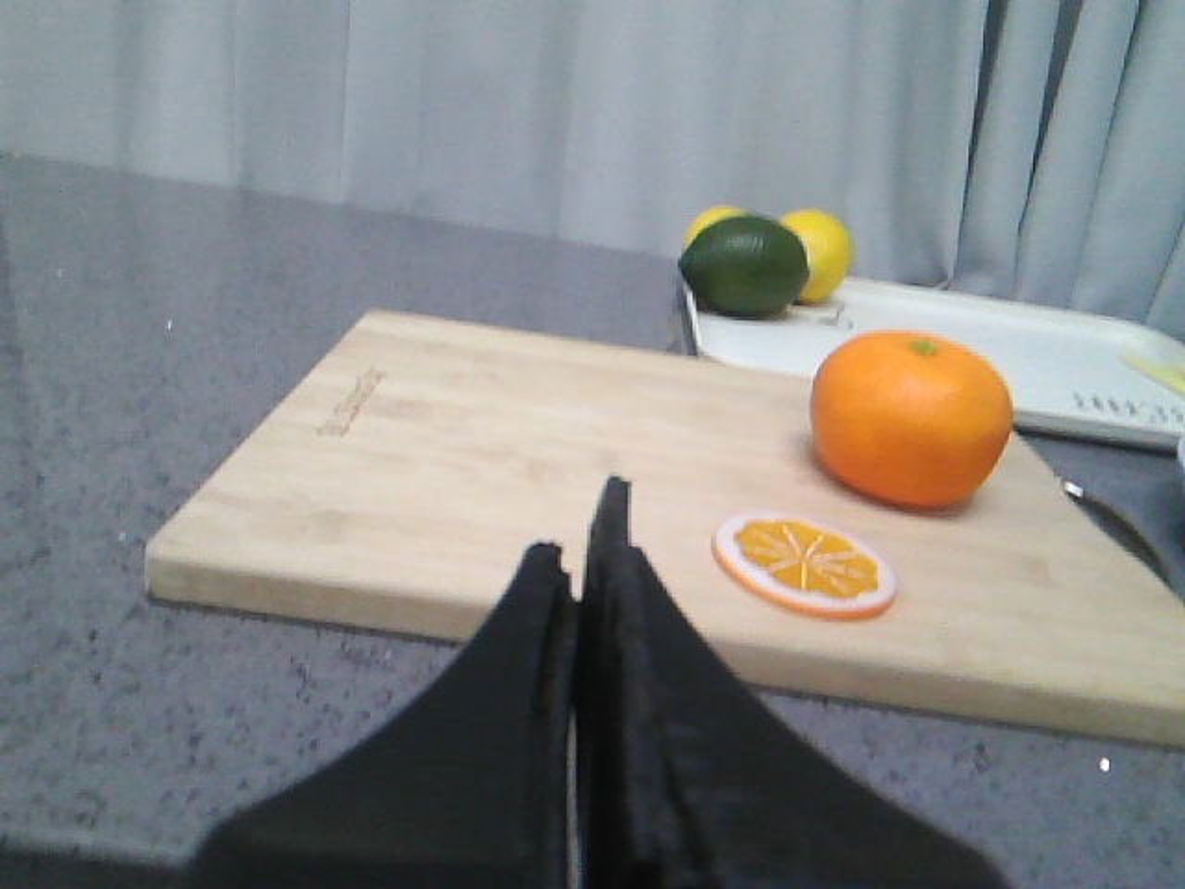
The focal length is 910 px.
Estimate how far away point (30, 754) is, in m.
0.203
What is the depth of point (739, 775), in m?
0.066
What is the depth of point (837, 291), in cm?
73.4
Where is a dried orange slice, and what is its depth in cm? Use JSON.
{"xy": [808, 565], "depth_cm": 28.9}
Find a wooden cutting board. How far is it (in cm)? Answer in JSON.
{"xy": [441, 445], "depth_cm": 34.2}
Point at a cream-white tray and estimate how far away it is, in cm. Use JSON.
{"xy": [1076, 388], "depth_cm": 58.6}
